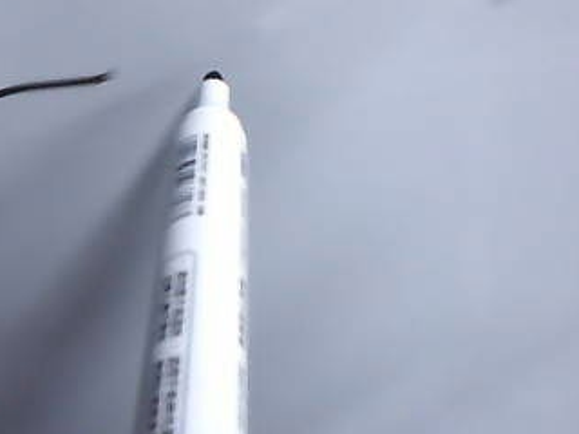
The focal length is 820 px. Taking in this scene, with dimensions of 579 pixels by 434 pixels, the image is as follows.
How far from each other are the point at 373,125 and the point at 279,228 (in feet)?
0.139

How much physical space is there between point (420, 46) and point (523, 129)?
0.030 m

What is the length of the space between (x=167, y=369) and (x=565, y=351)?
5.59 inches

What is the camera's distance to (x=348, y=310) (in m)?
0.232

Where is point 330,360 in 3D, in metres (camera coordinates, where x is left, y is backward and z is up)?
(-0.012, -0.246, -0.043)

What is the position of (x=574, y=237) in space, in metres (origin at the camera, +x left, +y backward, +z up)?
(-0.068, -0.201, -0.005)

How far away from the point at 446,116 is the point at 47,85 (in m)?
0.102

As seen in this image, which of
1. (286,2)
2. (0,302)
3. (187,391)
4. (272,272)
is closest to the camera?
(187,391)

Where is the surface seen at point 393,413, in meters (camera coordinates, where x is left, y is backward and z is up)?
(-0.031, -0.253, -0.059)

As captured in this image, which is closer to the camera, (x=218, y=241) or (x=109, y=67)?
(x=218, y=241)

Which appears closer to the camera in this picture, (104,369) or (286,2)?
(286,2)

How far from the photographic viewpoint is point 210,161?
5.96 inches

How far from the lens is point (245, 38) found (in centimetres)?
18.9

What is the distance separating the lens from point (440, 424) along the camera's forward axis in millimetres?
251

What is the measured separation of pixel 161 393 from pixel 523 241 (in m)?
0.121

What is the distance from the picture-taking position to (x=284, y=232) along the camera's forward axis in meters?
0.221

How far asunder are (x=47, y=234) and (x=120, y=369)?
0.056 m

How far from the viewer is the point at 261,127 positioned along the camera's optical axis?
20.3 centimetres

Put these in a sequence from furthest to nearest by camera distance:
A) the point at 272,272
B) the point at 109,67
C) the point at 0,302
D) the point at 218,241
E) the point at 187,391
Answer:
the point at 0,302
the point at 272,272
the point at 109,67
the point at 218,241
the point at 187,391

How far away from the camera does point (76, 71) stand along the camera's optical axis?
0.676 feet

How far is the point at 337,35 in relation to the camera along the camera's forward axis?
0.602 ft

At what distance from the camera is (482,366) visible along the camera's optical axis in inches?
9.17

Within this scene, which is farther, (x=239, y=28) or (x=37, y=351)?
(x=37, y=351)
